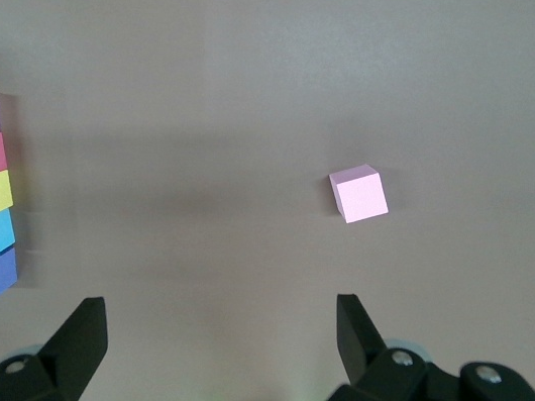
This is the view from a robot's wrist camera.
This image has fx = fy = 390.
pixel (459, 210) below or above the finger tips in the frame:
above
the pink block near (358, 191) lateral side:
right
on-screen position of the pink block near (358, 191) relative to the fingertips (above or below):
above
